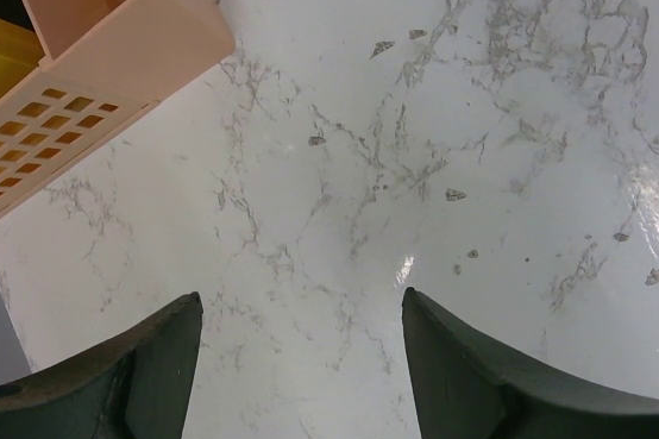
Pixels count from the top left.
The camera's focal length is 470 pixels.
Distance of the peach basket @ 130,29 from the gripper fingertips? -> 16.7 centimetres
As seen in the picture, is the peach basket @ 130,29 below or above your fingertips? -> above
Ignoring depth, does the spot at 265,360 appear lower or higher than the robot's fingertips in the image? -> lower
